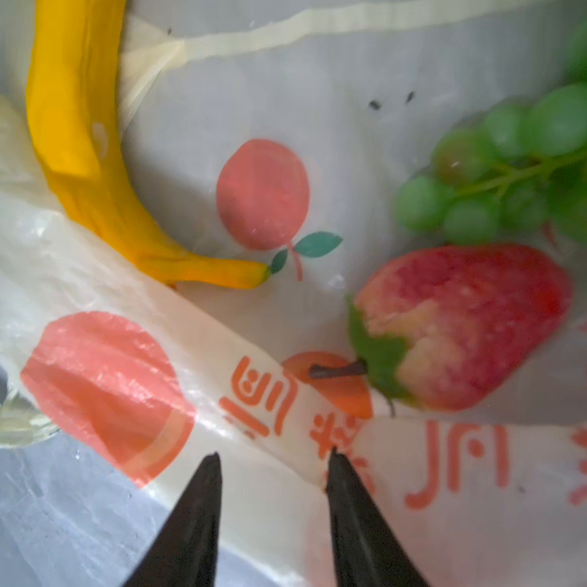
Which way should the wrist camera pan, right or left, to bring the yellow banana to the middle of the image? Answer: left
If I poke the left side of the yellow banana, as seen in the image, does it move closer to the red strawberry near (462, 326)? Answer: yes
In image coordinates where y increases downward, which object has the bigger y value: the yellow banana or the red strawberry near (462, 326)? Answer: the red strawberry
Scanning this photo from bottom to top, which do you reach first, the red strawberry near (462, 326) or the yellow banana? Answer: the red strawberry
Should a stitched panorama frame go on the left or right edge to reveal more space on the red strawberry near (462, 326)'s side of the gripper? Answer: right
